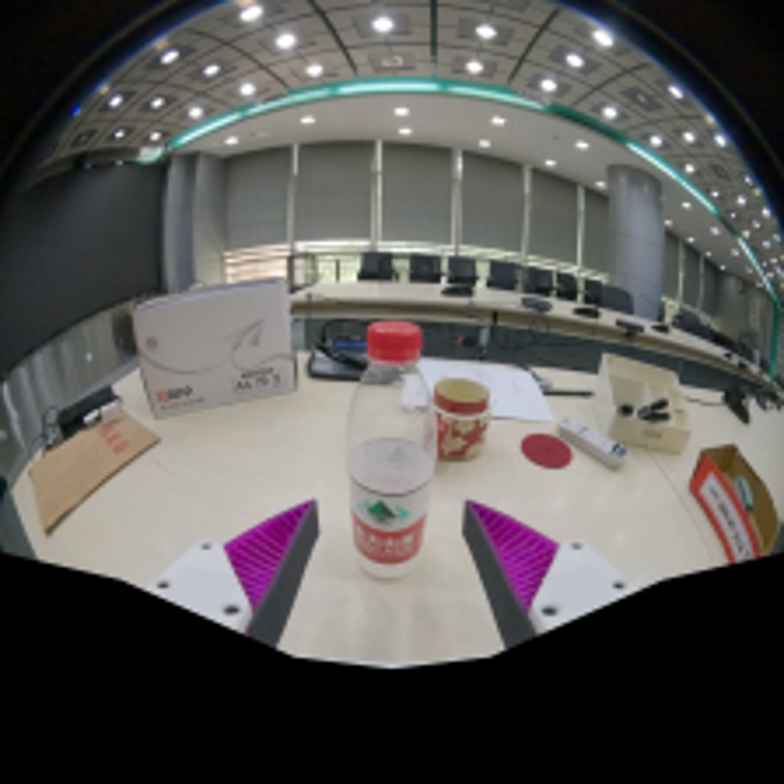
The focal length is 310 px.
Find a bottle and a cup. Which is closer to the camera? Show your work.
Bottle: at (393, 442), depth ≈ 18.2 cm
Cup: at (460, 407), depth ≈ 38.5 cm
Comparison: 18.2 < 38.5
Closer: bottle
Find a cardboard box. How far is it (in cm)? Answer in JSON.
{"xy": [204, 348], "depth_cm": 46.7}
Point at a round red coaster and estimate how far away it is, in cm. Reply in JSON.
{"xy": [544, 449], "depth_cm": 43.6}
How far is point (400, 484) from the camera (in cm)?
19.3
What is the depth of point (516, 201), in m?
4.42
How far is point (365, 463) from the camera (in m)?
0.19
